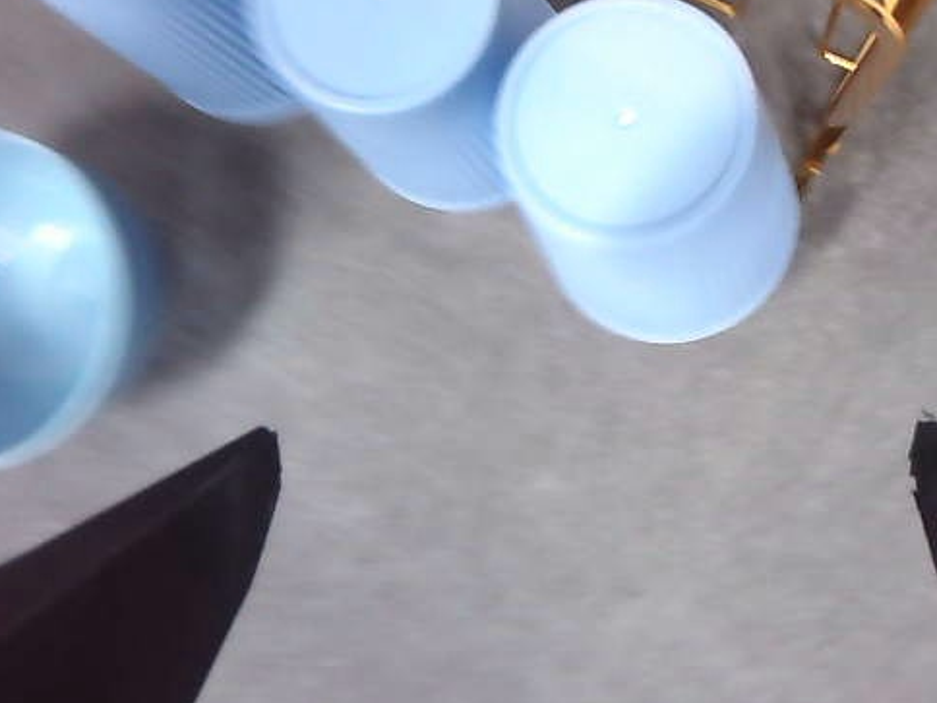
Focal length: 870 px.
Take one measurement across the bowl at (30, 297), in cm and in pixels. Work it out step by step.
True span ≈ 10.6 cm
Opposite edges: (48, 148), (48, 450)
Span in the image = 450 - 148 = 302 px
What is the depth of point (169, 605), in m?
0.097
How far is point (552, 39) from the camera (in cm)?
18.9
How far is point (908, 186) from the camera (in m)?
0.313
